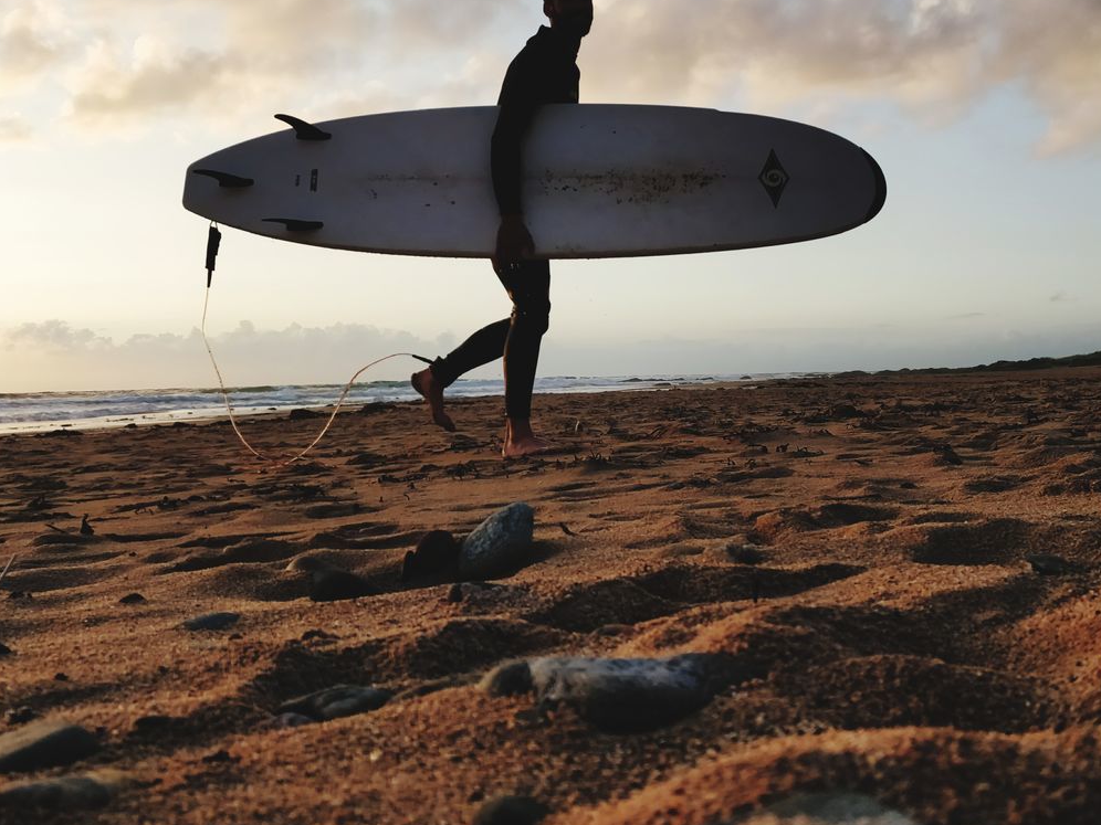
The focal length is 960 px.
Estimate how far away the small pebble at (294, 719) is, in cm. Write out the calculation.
Edges: (272, 723), (316, 721)
Real size: about 6.1 cm
Size in the image = sqrt((316 - 272)^2 + (723 - 721)^2) = 44 px
Depth = focal length * real size / size in the image = 960 * 6.1 / 44 = 133.1 cm
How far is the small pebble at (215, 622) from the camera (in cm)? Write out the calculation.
Edges: (183, 622), (239, 622)
Real size: about 11.3 cm
Size in the image = 239 - 183 = 56 px
Depth = focal length * real size / size in the image = 960 * 11.3 / 56 = 193.7 cm
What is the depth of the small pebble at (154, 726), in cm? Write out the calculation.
Edges: (132, 725), (183, 723)
Real size: about 7.0 cm
Size in the image = sqrt((183 - 132)^2 + (725 - 723)^2) = 51 px
Depth = focal length * real size / size in the image = 960 * 7.0 / 51 = 131.8 cm
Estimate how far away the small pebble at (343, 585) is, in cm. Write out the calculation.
Edges: (308, 594), (375, 587)
Real size: about 15.6 cm
Size in the image = sqrt((375 - 308)^2 + (594 - 587)^2) = 67 px
Depth = focal length * real size / size in the image = 960 * 15.6 / 67 = 223.5 cm
